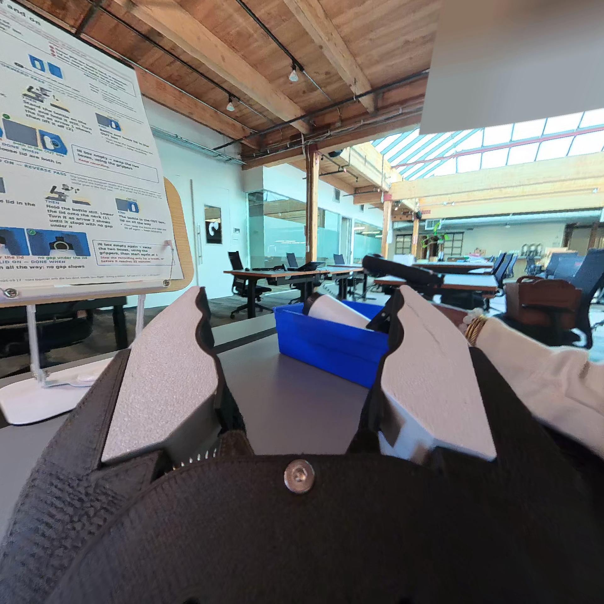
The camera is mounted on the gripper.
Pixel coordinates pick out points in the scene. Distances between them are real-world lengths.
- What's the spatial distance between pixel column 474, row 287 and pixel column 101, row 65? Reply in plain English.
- Roughly 5.9 feet.
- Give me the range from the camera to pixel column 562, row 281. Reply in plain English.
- Pixel column 562, row 281 sits about 5.1 feet away.
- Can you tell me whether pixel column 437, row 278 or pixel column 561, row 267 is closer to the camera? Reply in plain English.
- Pixel column 437, row 278 is nearer the lens.
